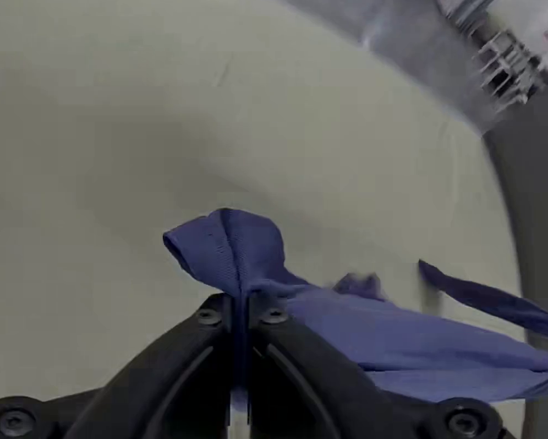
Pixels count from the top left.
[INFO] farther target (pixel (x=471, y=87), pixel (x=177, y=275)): Pixel (x=471, y=87).
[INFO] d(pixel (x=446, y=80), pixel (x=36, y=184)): 361.4 cm.
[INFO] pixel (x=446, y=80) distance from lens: 284.3 cm.
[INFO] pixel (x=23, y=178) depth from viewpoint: 32.9 cm.
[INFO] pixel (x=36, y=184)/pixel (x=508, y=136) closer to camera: Pixel (x=36, y=184).
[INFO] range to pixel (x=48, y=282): 31.2 cm.
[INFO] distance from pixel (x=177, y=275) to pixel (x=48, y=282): 16.6 cm.
